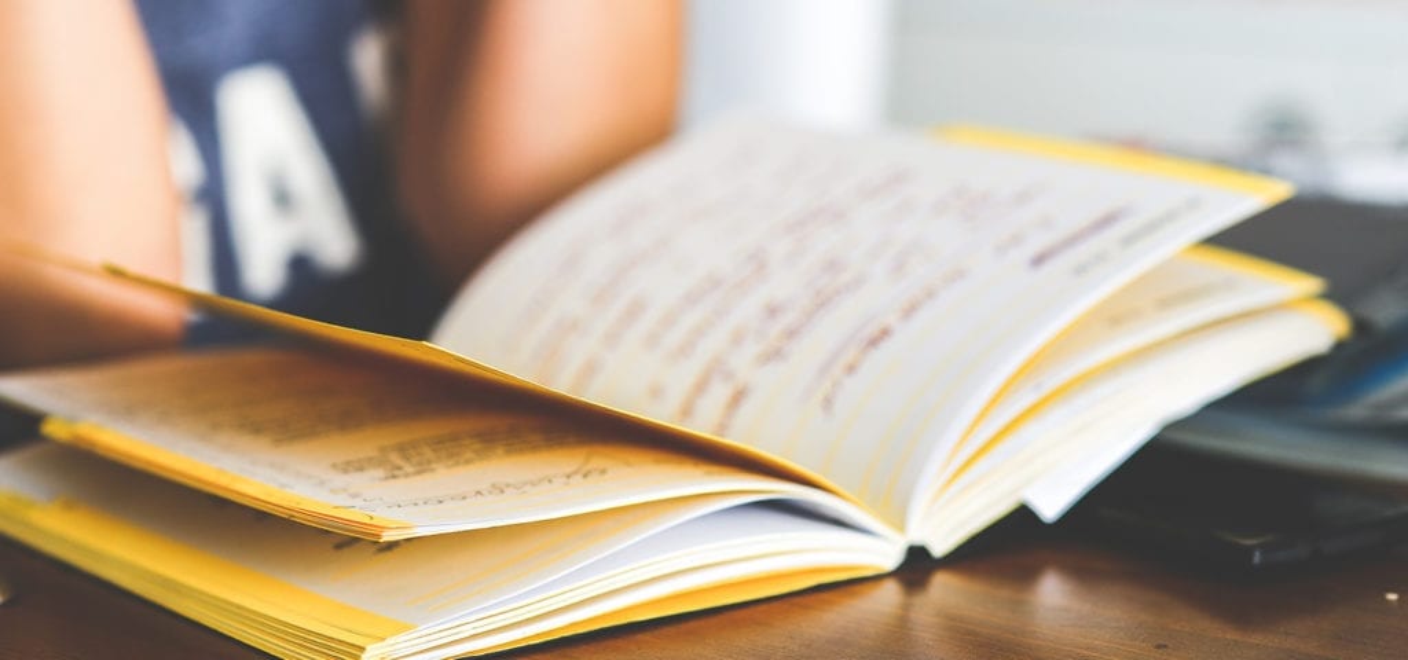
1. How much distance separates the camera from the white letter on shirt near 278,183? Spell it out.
Sixty-five centimetres.
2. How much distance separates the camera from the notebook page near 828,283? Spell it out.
Fifty centimetres.
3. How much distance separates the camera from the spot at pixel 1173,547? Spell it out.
Forty-five centimetres.
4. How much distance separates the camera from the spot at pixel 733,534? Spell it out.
Forty-two centimetres.
